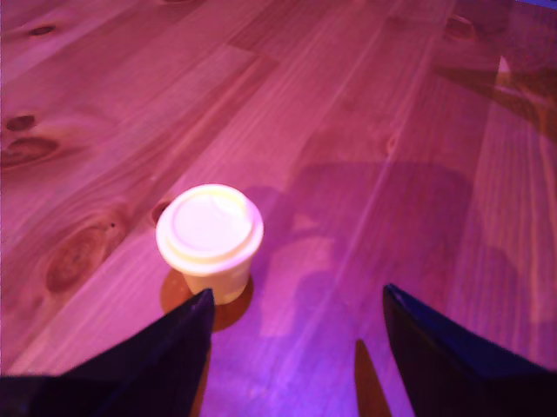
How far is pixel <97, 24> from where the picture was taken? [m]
~0.285 m
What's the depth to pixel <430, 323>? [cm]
~9.6 cm
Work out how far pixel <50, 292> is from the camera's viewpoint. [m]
~0.155 m
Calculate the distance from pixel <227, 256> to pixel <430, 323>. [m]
~0.062 m
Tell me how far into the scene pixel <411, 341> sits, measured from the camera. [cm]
~10.1 cm
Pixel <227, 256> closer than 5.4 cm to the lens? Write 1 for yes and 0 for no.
0
